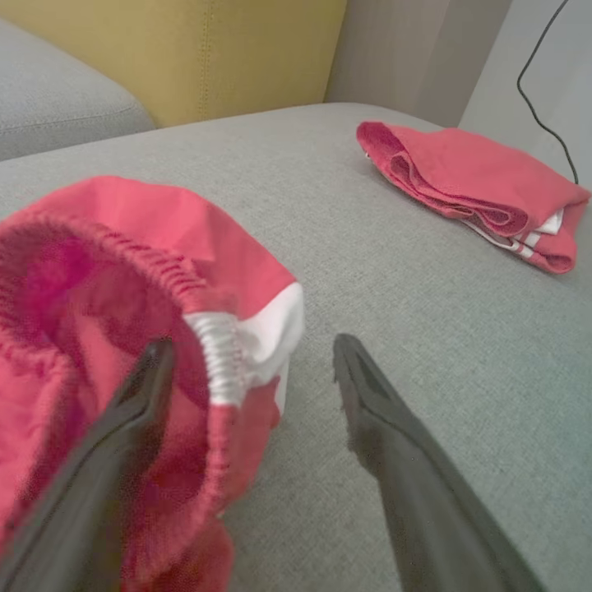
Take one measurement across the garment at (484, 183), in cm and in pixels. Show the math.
Physical size ≈ 18.3 cm
Endpoints: (374, 121), (574, 235)
Size in pixels = √((574 − 374)² + (235 − 121)²) = 230 px
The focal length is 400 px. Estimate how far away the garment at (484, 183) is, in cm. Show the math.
Distance from the camera = focal length × physical size ÷ size in pixels = 400 × 18.3 ÷ 230 = 31.8 cm
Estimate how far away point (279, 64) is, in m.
0.606
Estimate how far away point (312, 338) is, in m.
0.203
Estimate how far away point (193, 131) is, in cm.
39.6
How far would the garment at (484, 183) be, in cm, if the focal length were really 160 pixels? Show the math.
Distance from the camera = focal length × physical size ÷ size in pixels = 160 × 18.3 ÷ 230 = 12.7 cm
